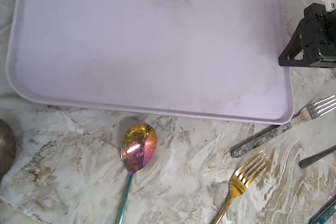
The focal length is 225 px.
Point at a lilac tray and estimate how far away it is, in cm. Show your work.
Location: (149, 22)
Edges: (15, 3), (284, 28)
Span in the image = sqrt((284 - 15)**2 + (28 - 3)**2) = 270 px
Physical span ~ 39.3 cm
Distance from the camera = focal length * physical span / span in the image = 225 * 39.3 / 270 = 32.8 cm
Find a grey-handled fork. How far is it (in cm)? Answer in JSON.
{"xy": [285, 126], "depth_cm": 36.3}
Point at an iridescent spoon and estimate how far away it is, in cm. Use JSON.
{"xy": [139, 144], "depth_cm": 25.0}
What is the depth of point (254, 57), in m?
0.365
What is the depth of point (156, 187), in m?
0.269
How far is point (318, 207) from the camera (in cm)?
35.9
